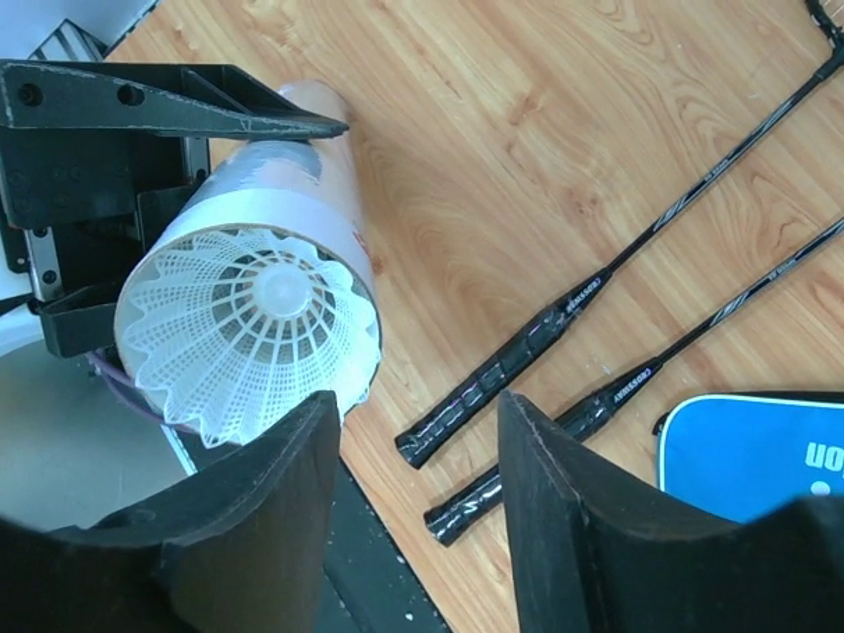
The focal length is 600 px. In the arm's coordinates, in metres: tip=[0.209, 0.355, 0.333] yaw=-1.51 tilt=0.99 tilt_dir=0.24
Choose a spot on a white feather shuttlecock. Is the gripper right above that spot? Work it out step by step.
White feather shuttlecock: pixel (248, 333)
Where the gripper would land: (524, 392)
Offset right in the picture ≈ -0.048 m
Offset up in the picture ≈ 0.020 m
Picture right, in the arm's axes = (cos(yaw), sin(yaw)) = (cos(-1.51), sin(-1.51)) = (0.061, -0.998)
Picture up, in the arm's axes = (-sin(yaw), cos(yaw)) = (0.998, 0.061)
Move = offset right * picture right + offset up * picture up = -0.048 * (0.061, -0.998) + 0.020 * (0.998, 0.061) = (0.017, 0.049) m
New position = tip + move = (0.209, 0.355) + (0.017, 0.049) = (0.226, 0.404) m
Distance to move = sqrt(0.017^2 + 0.049^2) = 0.052 m
Lined up (within 0.02 m)? 0.052 >= 0.02, so no
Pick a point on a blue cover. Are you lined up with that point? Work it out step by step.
Blue cover: pixel (754, 452)
Where the gripper would land: (524, 392)
Offset right in the picture ≈ 0.150 m
Offset up in the picture ≈ -0.039 m
Picture right, in the arm's axes = (cos(yaw), sin(yaw)) = (cos(-1.51), sin(-1.51)) = (0.061, -0.998)
Picture up, in the arm's axes = (-sin(yaw), cos(yaw)) = (0.998, 0.061)
Move = offset right * picture right + offset up * picture up = 0.150 * (0.061, -0.998) + (-0.039) * (0.998, 0.061) = (-0.030, -0.152) m
New position = tip + move = (0.209, 0.355) + (-0.030, -0.152) = (0.179, 0.203) m
Distance to move = sqrt((-0.030)^2 + (-0.152)^2) = 0.155 m
Lined up (within 0.02 m)? 0.155 >= 0.02, so no
